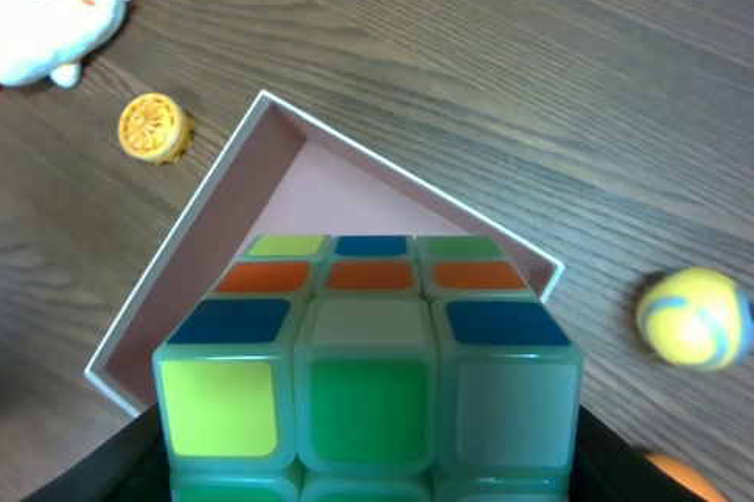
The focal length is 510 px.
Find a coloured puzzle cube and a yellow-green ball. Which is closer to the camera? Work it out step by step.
Coloured puzzle cube: pixel (512, 359), depth ≈ 6.2 cm
Yellow-green ball: pixel (695, 316), depth ≈ 26.5 cm
Compare the depths: 6.2 < 26.5
Closer to the camera: coloured puzzle cube
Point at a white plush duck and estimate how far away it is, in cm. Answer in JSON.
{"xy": [17, 28], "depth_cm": 37.2}
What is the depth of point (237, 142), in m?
0.287
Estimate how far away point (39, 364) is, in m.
0.392
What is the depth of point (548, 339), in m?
0.066
